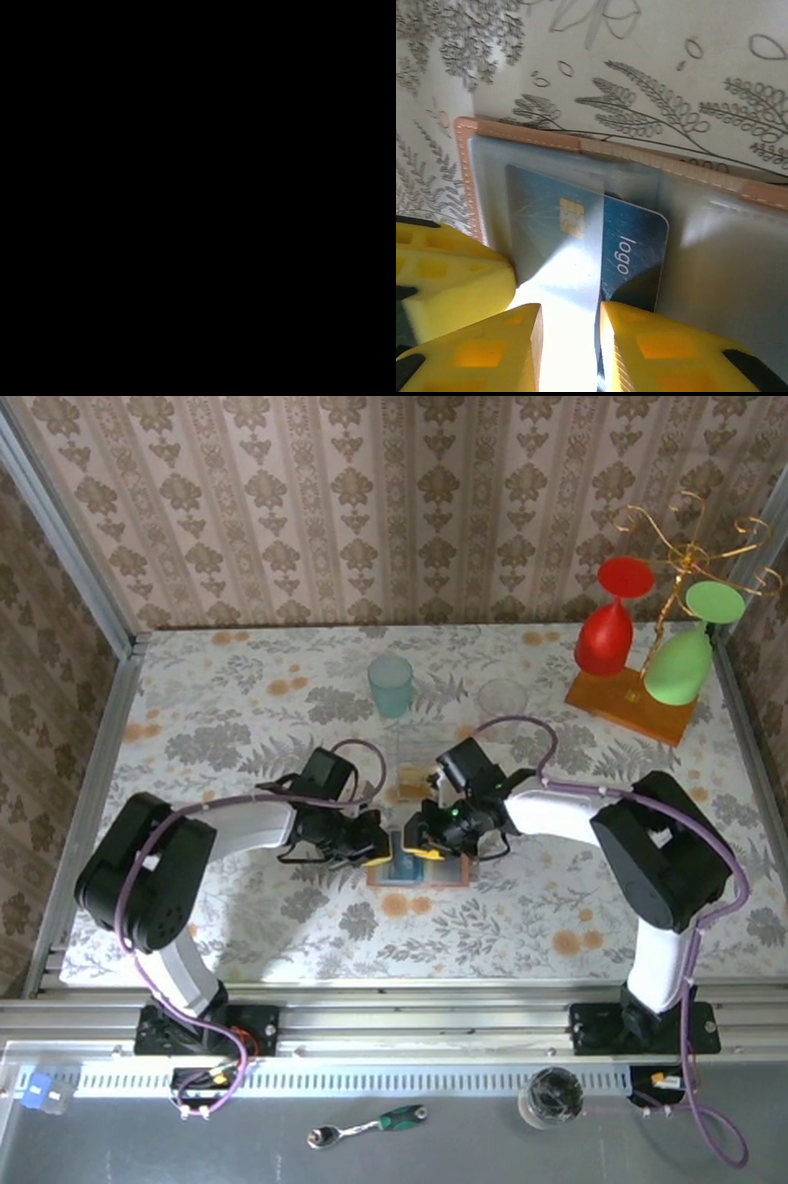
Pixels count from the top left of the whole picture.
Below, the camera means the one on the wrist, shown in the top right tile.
Looking through the camera, the card at column 631, row 246 is about 8.4 centimetres away.
The 3D distance between the spot at column 581, row 117 and the card at column 631, row 246 comes to 3.8 centimetres.
Looking through the camera, the spot at column 471, row 189 is about 13.0 centimetres away.
From the lens, the spot at column 406, row 200 is about 19.1 centimetres away.
The estimated depth of the spot at column 581, row 117 from the camera is 8.9 centimetres.
The z-distance from the camera to the spot at column 706, row 215 is 7.4 centimetres.
The camera is separated from the spot at column 654, row 211 by 7.8 centimetres.
